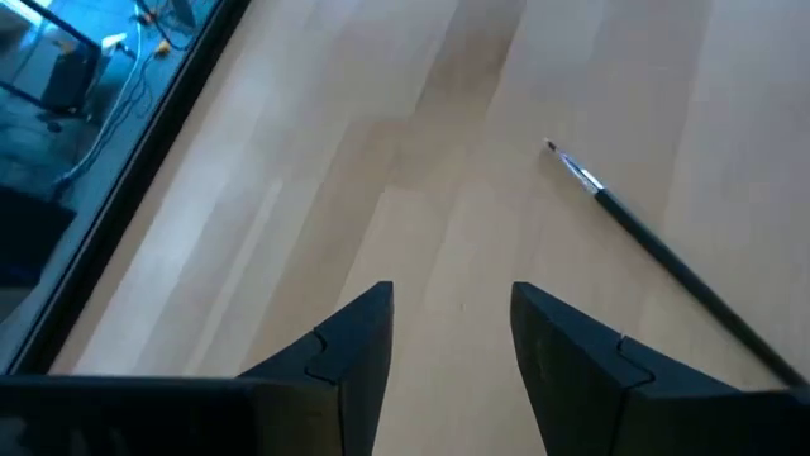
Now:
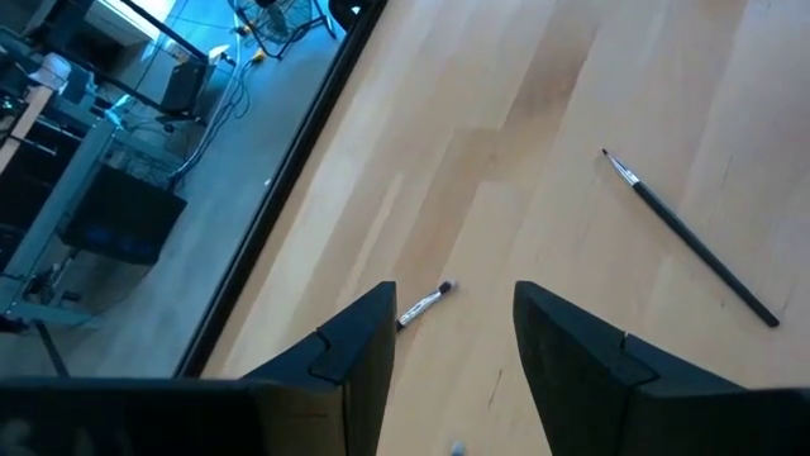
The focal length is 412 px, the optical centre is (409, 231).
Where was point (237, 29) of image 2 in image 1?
[137, 18]
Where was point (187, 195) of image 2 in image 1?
[78, 205]
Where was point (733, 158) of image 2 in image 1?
[731, 154]
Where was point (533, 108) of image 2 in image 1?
[452, 88]
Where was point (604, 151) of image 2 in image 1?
[550, 145]
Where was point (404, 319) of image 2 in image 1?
hidden
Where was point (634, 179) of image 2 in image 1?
[596, 185]
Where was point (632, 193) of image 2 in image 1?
[593, 203]
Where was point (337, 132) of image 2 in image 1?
[202, 125]
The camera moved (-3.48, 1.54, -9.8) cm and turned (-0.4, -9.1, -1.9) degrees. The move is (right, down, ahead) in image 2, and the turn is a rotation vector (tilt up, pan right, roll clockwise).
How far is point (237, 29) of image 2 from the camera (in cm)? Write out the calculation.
In image 1: (137, 18)
Lens distortion: small
With the camera's turn undone = (137, 18) rotated by (0.4, 9.1, 1.9) degrees = (228, 25)
Parallax in x = 228 − 237 = -9 px, too small to triangulate
Depth by eye ≈ 309.5 cm
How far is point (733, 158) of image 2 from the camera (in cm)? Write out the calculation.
In image 1: (731, 154)
Lens distortion: small
With the camera's turn undone = (731, 154) rotated by (0.4, 9.1, 1.9) degrees = (856, 152)
Parallax in x = 856 − 733 = 123 px
Pixels from centre = 856 − 409 = 447 px
Depth = (focal length × move right − pixels from centre × move ahead) / parallax = (412 × (-3.48) − 447 × (-9.8)) / 123 = (-1433.76 − (-4380.6)) / 123 = 2946.84 / 123 = 24.0 cm
